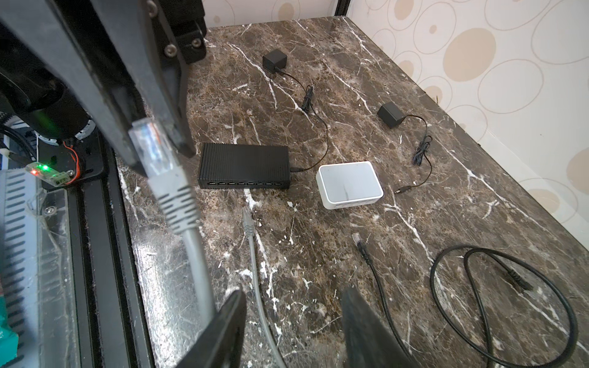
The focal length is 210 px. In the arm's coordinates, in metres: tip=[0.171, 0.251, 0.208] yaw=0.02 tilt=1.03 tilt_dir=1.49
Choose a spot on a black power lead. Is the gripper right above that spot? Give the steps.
Black power lead: at (494, 253)
Where the gripper would land: (267, 312)
Offset right in the image ≈ 0.382 m
Offset up in the image ≈ 0.077 m
Image right, in the arm's axes = (cos(yaw), sin(yaw)) = (cos(0.02), sin(0.02)) = (1.000, 0.020)
Image up, in the arm's axes = (-sin(yaw), cos(yaw)) = (-0.020, 1.000)
Move = offset right * image right + offset up * image up = 0.382 * (1.000, 0.020) + 0.077 * (-0.020, 1.000) = (0.380, 0.085) m
New position = tip + move = (0.171, 0.251) + (0.380, 0.085) = (0.551, 0.336) m
Distance to move = sqrt(0.380^2 + 0.085^2) = 0.389 m
Lined up (within 0.02 m)? 0.389 >= 0.02, so no
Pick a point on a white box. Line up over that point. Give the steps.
White box: at (348, 184)
Where the gripper would land: (267, 312)
Offset right in the image ≈ 0.124 m
Offset up in the image ≈ 0.171 m
Image right, in the arm's axes = (cos(yaw), sin(yaw)) = (cos(0.02), sin(0.02)) = (1.000, 0.020)
Image up, in the arm's axes = (-sin(yaw), cos(yaw)) = (-0.020, 1.000)
Move = offset right * image right + offset up * image up = 0.124 * (1.000, 0.020) + 0.171 * (-0.020, 1.000) = (0.121, 0.173) m
New position = tip + move = (0.171, 0.251) + (0.121, 0.173) = (0.292, 0.424) m
Distance to move = sqrt(0.121^2 + 0.173^2) = 0.211 m
Lined up before moving (within 0.02 m)? 0.211 >= 0.02, so no
